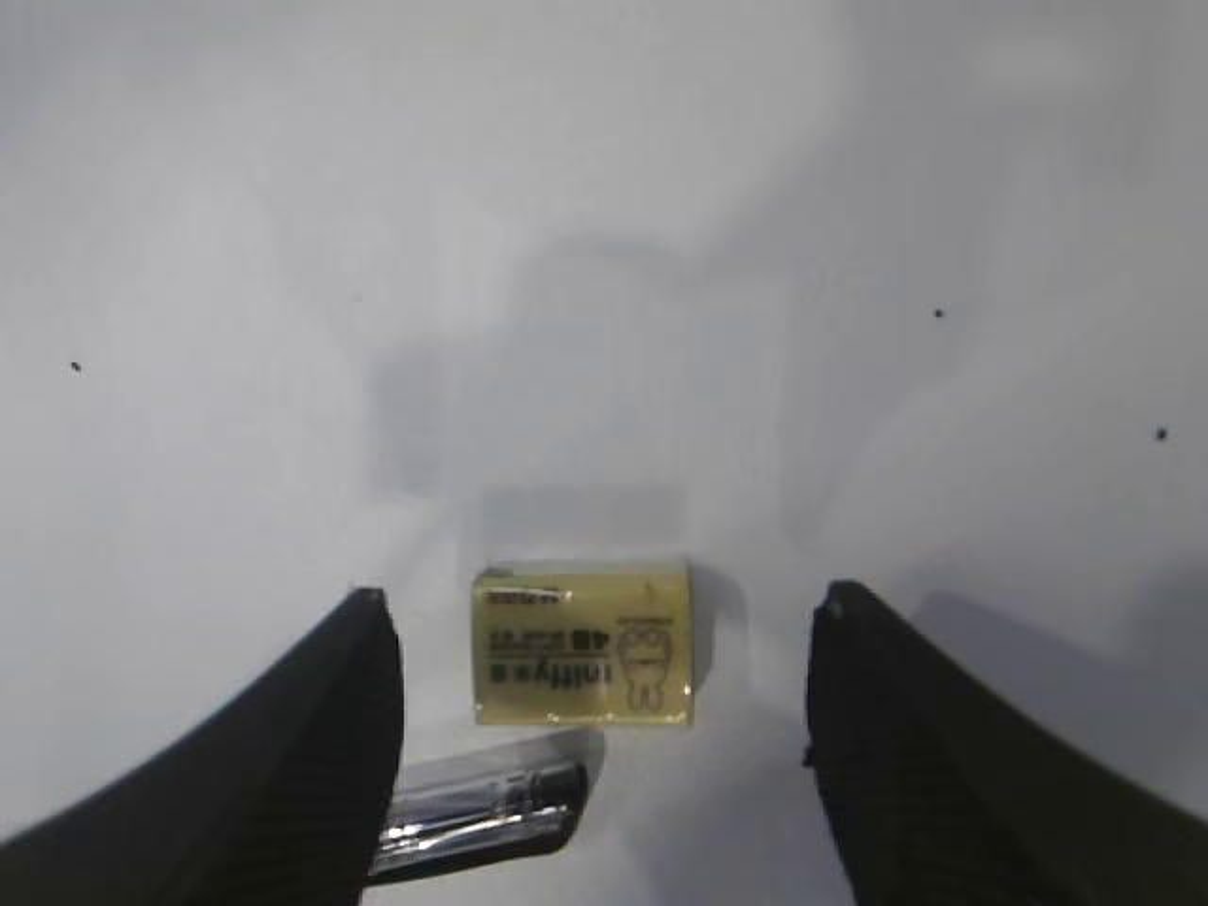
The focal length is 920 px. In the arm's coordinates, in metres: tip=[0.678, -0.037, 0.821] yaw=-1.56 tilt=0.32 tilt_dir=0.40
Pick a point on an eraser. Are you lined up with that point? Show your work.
Eraser: at (582, 644)
Going straight down, the gripper lands at: (608, 583)
Gap right in the picture ≈ -0.004 m
Gap up in the picture ≈ -0.008 m
Picture right, in the arm's axes = (cos(yaw), sin(yaw)) = (cos(-1.56), sin(-1.56)) = (0.011, -1.000)
Picture up, in the arm's axes = (-sin(yaw), cos(yaw)) = (1.000, 0.011)
Move = gap right × picture right + gap up × picture up = -0.004 × (0.011, -1.000) + (-0.008) × (1.000, 0.011) = (-0.008, 0.004) m
Goal = tip + move = (0.678, -0.037) + (-0.008, 0.004) = (0.670, -0.033) m
Distance to move = √((-0.008)² + 0.004²) = 0.009 m
Lined up (within 0.02 m)? 0.009 < 0.02, so yes
